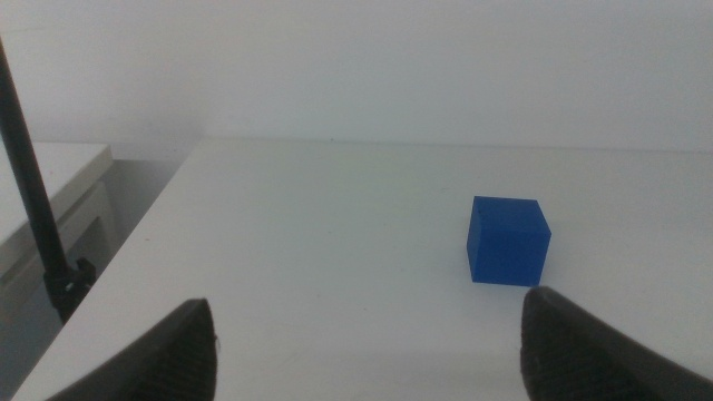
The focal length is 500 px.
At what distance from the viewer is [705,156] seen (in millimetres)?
620

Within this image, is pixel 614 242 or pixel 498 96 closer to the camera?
pixel 614 242

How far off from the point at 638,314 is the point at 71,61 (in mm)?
628

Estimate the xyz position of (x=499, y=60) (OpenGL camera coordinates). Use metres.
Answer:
(0.164, 0.159, -0.576)

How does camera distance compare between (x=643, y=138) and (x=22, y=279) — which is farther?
(x=643, y=138)

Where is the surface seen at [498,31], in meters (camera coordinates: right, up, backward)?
(0.158, 0.186, -0.561)

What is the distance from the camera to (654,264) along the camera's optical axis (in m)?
0.420

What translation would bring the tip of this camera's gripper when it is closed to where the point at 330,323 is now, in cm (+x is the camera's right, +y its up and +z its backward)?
(-2.2, -5.6, -23.5)

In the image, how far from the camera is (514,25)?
55.8cm

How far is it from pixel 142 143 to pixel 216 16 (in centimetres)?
19.1

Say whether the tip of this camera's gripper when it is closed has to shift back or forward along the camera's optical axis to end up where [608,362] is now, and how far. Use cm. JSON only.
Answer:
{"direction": "back", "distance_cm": 3.6}

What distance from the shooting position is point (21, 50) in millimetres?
585

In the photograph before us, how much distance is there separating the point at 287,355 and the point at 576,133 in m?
0.464

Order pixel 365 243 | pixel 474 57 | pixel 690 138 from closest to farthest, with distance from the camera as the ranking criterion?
pixel 365 243 < pixel 474 57 < pixel 690 138

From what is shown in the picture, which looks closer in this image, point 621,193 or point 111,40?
point 621,193

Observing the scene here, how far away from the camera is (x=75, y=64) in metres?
0.591

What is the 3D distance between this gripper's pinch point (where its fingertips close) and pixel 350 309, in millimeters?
253

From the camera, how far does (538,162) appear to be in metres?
0.593

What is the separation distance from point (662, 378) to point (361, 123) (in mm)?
552

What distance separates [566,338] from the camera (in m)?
0.096

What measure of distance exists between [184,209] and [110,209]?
0.177 meters

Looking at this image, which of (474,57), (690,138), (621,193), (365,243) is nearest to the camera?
(365,243)

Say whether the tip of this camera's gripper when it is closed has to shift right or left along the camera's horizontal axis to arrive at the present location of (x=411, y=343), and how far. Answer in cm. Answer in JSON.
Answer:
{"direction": "right", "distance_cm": 3.3}

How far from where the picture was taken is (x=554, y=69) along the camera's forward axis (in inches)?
22.87

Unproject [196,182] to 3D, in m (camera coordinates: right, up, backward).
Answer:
(-0.169, 0.019, -0.537)

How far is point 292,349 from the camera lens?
333 millimetres

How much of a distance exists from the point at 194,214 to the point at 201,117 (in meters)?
0.184
